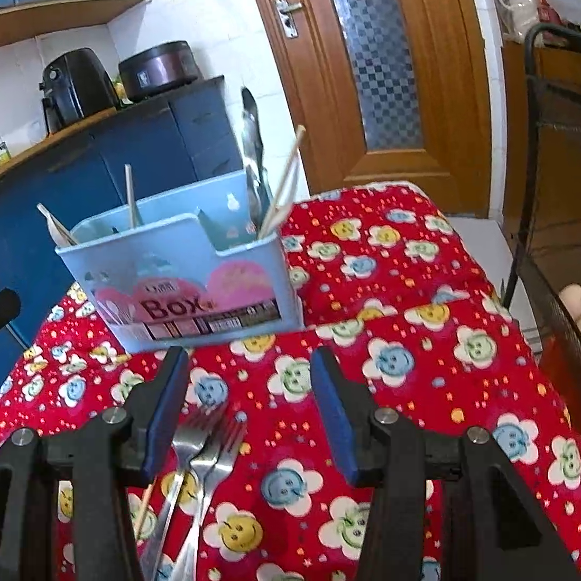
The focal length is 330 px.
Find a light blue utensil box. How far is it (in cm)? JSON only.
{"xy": [189, 278], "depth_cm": 24.5}
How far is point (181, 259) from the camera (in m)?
0.236
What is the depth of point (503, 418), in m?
0.147
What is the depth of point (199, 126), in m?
1.185
